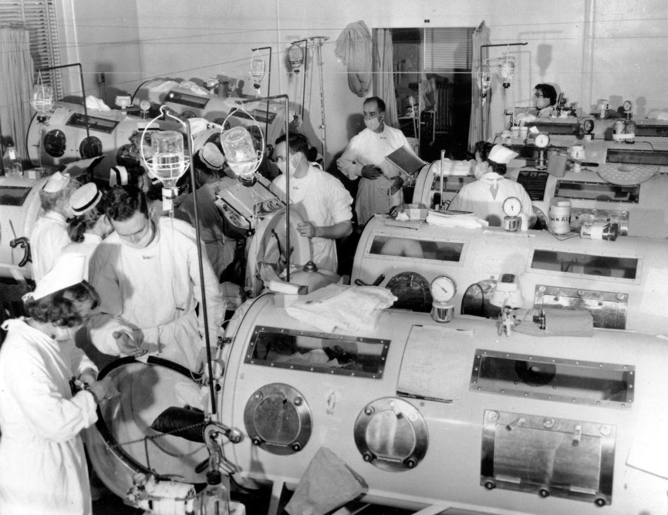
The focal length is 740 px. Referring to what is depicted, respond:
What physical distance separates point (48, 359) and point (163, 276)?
1.18 m

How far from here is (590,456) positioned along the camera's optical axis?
2.79 m

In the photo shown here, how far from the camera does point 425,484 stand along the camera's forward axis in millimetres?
2994

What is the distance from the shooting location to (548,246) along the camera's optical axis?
4.38 metres

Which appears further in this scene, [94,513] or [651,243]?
[651,243]

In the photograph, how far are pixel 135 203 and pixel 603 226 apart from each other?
2686 mm

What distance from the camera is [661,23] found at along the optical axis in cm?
948

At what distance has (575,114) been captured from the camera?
30.0ft

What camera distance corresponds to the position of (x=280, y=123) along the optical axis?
8211 mm

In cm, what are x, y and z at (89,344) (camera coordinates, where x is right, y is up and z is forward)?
(-141, -50, 429)

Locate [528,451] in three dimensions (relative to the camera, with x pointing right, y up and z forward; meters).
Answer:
(0.75, -0.74, 2.84)

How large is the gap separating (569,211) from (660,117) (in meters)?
5.28

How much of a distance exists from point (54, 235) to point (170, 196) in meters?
1.65

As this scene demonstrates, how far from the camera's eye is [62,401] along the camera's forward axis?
9.05ft

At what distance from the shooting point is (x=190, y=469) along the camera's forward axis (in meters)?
3.48

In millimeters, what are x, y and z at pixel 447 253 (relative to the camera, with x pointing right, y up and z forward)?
(698, 23, 4551)

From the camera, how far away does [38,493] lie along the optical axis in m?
2.87

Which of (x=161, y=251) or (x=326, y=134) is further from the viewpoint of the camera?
(x=326, y=134)

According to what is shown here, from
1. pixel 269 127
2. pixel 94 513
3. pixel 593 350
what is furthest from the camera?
pixel 269 127

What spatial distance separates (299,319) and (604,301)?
1.90 m

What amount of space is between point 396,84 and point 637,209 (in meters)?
5.59

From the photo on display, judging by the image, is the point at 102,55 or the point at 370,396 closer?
the point at 370,396

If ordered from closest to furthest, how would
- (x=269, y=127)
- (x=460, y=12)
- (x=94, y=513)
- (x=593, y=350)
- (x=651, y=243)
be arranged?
(x=593, y=350) → (x=94, y=513) → (x=651, y=243) → (x=269, y=127) → (x=460, y=12)
